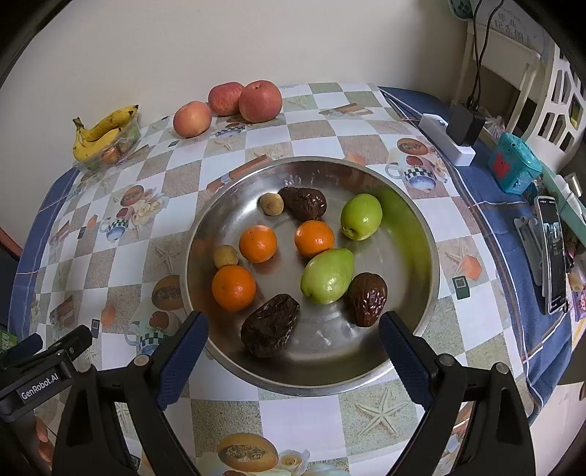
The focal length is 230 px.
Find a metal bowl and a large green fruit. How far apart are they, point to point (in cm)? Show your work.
Metal bowl: pixel (328, 356), depth ≈ 16.7 cm
Large green fruit: pixel (326, 276), depth ≈ 16.8 cm
Offset across the image ≈ 6.6 cm
Depth offset = 16.8 - 16.7 = 0.1 cm
Distance = √(offset across the image² + depth offset²) = √(6.6² + 0.1²) = 6.6 cm
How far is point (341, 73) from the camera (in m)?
0.38
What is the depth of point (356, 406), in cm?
14.4
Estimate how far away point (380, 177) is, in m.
0.21
